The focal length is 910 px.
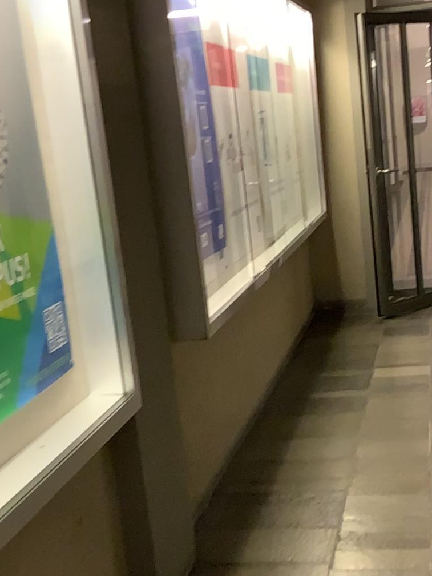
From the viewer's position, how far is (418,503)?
3.35 metres

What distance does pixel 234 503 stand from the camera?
3588 mm

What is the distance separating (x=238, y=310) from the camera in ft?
13.6

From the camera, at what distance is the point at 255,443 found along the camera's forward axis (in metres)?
4.21

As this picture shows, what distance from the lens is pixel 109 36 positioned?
2.62 meters

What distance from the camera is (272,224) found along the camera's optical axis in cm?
486

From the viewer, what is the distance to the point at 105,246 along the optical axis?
7.90 feet

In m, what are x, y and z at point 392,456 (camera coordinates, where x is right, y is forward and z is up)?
(0.76, 3.85, -0.72)

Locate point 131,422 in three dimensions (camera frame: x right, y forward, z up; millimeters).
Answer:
(-244, 2642, -387)

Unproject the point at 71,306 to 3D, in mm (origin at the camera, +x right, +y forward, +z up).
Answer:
(-371, 2367, -47)

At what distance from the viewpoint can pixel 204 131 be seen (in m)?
3.83

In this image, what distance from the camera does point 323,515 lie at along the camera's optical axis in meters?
3.36
